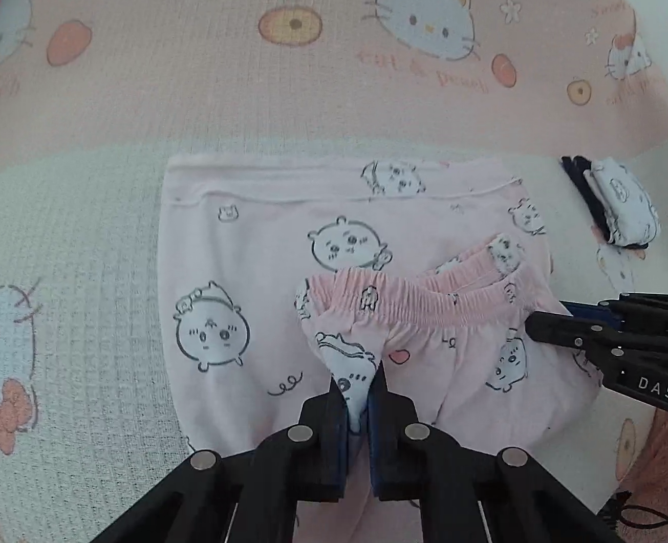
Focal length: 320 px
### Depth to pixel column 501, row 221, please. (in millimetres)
212 millimetres.

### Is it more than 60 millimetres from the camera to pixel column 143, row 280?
Yes.

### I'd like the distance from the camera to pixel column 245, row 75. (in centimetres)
23.7 centimetres.

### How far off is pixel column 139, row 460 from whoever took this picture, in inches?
4.1 inches.

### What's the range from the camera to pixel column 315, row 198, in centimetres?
18.9 centimetres.

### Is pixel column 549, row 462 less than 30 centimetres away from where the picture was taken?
Yes.

